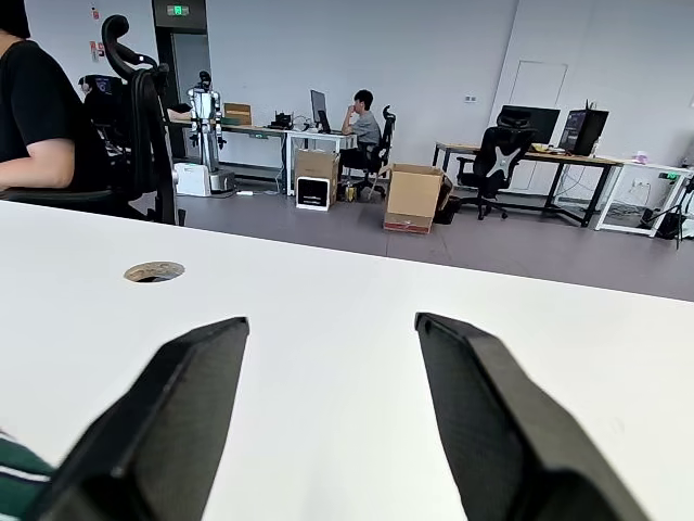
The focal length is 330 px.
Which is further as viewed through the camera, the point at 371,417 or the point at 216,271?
the point at 216,271

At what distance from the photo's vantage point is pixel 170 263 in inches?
16.12

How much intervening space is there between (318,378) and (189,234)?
34.5 cm

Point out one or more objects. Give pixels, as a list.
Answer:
- grey floor [564, 249]

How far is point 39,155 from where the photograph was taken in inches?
31.63

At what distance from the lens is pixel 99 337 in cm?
28.2

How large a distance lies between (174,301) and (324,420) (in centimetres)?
21.5

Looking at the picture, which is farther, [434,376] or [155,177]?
[155,177]

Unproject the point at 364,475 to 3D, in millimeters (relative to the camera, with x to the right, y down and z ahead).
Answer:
(12, 113, 193)

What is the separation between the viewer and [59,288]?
0.343 m

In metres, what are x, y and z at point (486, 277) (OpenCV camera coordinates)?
(0.188, -0.007, 0.438)

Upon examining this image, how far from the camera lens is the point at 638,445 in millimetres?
224

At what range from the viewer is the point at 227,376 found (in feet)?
0.286

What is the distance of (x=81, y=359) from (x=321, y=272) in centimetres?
24.9

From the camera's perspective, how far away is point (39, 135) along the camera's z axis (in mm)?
801

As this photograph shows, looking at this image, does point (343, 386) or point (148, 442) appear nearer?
point (148, 442)

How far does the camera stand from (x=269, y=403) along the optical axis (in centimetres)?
23.0

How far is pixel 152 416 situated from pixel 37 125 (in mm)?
1114
